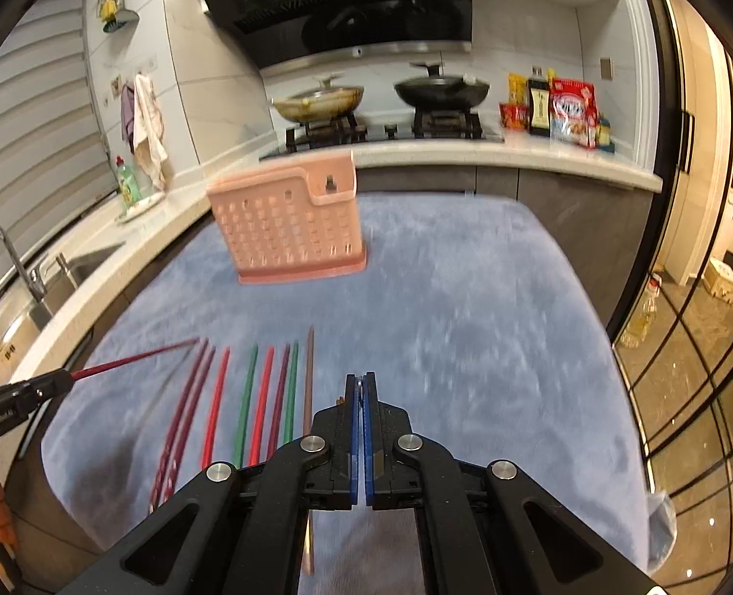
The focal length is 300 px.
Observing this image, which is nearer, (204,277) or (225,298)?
(225,298)

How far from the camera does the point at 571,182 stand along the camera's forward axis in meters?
0.648

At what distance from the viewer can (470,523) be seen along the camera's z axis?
0.047 m

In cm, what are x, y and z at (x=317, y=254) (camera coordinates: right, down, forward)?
(-6.3, -5.4, 37.7)

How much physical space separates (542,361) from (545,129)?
0.966m

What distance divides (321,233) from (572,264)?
0.845 m

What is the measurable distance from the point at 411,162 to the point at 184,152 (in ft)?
2.339

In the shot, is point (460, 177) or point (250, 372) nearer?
point (250, 372)

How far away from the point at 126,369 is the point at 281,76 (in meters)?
1.328

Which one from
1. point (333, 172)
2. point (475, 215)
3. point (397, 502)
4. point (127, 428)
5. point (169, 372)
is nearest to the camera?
point (397, 502)

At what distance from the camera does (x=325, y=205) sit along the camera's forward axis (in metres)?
0.334

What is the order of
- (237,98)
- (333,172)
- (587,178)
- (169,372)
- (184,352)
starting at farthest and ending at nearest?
(237,98) > (587,178) > (333,172) > (184,352) > (169,372)

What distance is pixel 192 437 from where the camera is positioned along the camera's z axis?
22.6 centimetres

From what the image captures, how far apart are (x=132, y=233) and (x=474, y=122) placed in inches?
40.64

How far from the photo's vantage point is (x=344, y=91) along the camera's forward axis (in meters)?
0.807

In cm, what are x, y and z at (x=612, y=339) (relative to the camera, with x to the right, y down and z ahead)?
(105.5, 16.4, 96.0)

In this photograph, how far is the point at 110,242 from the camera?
58.4 cm

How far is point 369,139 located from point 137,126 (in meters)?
0.770

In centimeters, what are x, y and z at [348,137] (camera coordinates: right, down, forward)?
(-5.6, -52.3, 88.4)

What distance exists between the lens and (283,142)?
1.154 m

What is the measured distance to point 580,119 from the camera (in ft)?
2.276

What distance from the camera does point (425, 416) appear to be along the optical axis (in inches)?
8.97

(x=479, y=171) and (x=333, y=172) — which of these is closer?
(x=333, y=172)
